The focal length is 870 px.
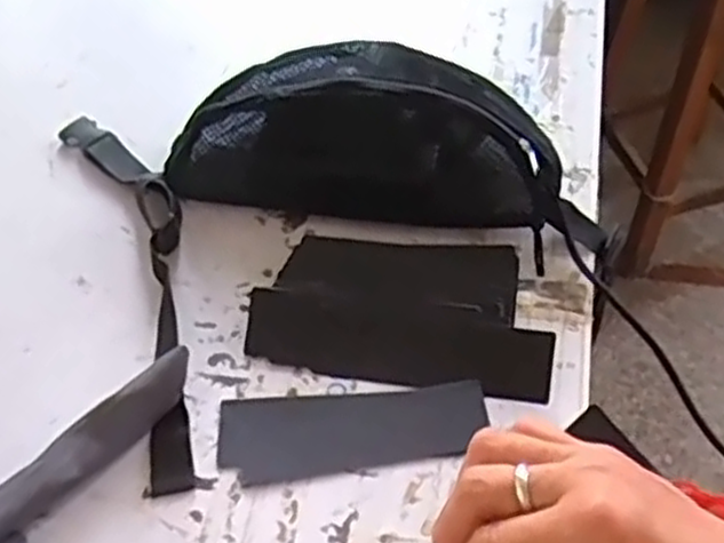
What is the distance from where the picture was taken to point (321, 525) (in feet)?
1.635

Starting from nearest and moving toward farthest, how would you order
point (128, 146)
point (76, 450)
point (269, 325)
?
1. point (76, 450)
2. point (269, 325)
3. point (128, 146)

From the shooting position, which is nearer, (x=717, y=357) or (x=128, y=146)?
(x=128, y=146)

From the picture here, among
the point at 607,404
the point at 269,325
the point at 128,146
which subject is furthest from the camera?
the point at 607,404

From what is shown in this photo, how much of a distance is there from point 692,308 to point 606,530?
4.189 ft

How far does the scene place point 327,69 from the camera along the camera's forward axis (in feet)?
2.128

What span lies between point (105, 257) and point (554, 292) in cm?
31.5

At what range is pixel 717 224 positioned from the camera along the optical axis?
5.167 feet

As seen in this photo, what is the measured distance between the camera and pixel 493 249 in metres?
0.577

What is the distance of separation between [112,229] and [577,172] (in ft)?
1.137

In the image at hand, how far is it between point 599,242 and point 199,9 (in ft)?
1.393

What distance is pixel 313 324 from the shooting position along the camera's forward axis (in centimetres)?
56.8

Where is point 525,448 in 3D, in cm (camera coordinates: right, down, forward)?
(6.4, 7.0, 34.4)

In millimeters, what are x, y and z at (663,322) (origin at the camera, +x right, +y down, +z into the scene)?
(508, 87, 1461)

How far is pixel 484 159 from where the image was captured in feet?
1.946

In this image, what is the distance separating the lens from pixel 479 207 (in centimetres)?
60.8

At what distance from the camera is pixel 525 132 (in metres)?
0.600

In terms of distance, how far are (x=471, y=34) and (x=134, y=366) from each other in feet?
1.349

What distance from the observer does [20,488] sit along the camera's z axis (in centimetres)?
50.0

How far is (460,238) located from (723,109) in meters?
1.164

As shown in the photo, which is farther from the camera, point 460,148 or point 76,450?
point 460,148

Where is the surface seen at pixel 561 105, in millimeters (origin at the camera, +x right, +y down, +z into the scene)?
(160, -133, 696)

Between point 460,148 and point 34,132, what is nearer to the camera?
point 460,148
